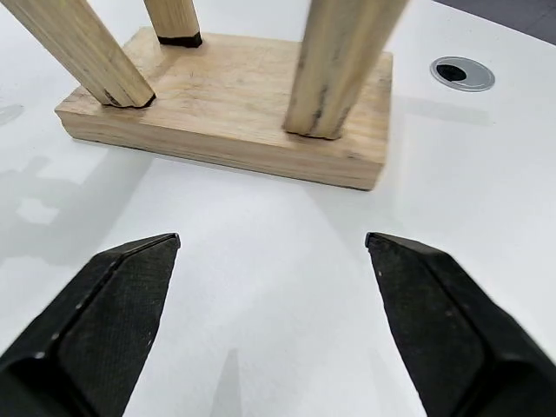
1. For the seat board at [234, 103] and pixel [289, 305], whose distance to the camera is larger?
The seat board at [234, 103].
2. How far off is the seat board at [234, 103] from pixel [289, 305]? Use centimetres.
14.9 cm.
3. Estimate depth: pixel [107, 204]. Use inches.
7.3 in.
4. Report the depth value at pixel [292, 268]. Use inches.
6.2 in.
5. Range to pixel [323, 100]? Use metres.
0.153 m.
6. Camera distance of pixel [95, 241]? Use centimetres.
17.1 cm.
